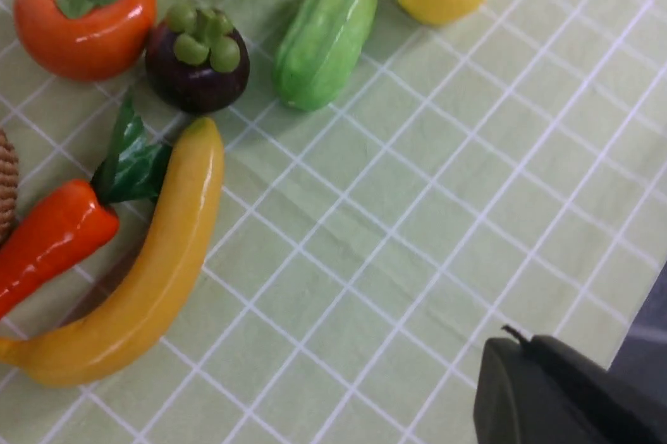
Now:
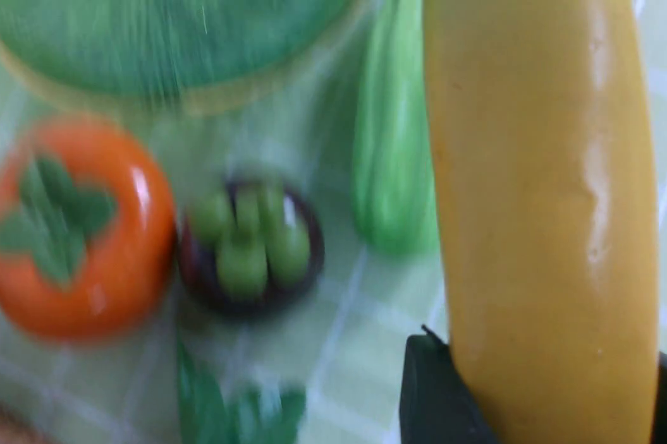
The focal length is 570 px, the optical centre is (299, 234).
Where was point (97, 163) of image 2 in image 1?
out of view
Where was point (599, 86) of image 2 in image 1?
out of view
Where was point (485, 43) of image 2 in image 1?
out of view
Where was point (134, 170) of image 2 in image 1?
out of view
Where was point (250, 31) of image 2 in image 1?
out of view
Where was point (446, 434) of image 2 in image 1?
on the gripper
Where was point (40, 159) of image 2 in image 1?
out of view
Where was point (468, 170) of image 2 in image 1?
out of view
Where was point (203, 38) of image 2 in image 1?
out of view
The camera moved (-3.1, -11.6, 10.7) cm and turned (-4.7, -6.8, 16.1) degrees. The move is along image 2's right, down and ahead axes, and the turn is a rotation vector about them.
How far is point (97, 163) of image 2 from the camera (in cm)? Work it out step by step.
Same point in image 1: out of view, so can't triangulate
Estimated depth ~ 23.1 cm
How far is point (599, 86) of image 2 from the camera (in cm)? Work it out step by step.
Same point in image 1: out of view, so can't triangulate
Estimated depth ~ 7.2 cm
